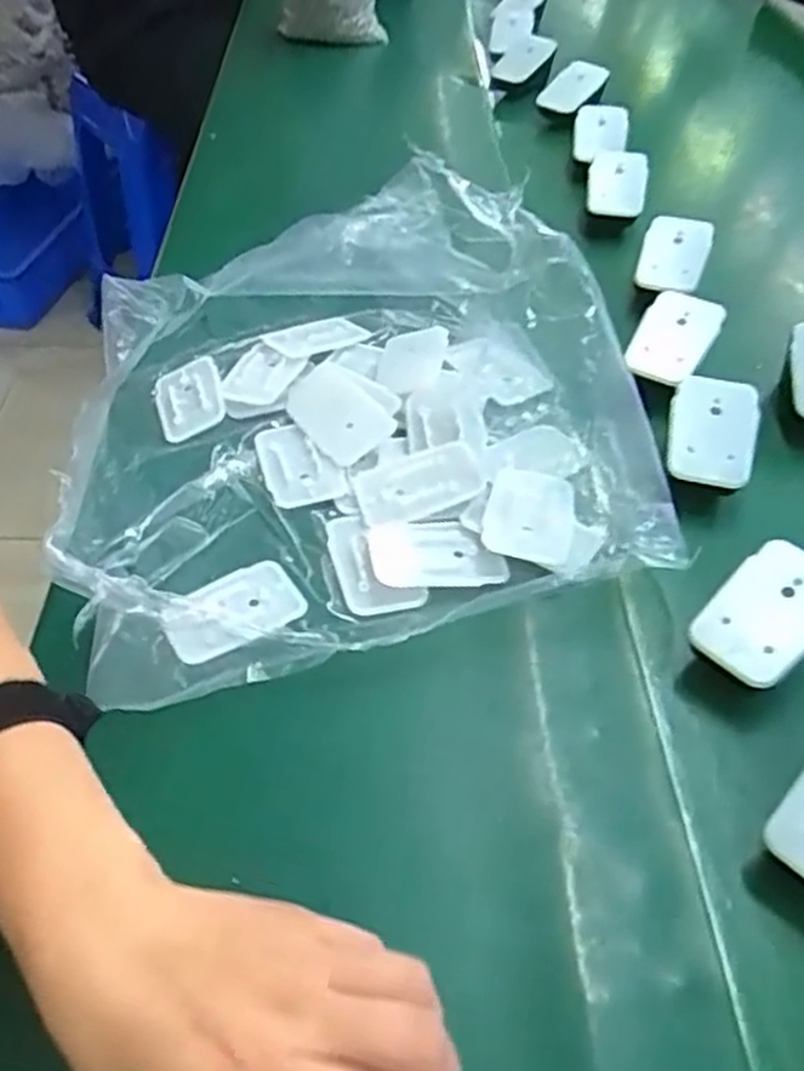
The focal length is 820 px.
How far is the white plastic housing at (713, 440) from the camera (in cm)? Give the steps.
Endpoints: (715, 378), (715, 488)
True size ≈ 6.1 cm
Size in the image = 488 - 378 = 110 px
Depth = focal length * true size / size in the image = 820 * 6.1 / 110 = 45.5 cm
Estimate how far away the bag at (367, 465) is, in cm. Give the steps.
Endpoints: (44, 546), (637, 387)
True size ≈ 33.8 cm
Size in the image = sqrt((637 - 44)^2 + (546 - 387)^2) = 614 px
Depth = focal length * true size / size in the image = 820 * 33.8 / 614 = 45.1 cm
